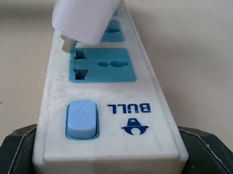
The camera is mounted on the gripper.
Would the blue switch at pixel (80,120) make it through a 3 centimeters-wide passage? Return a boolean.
True

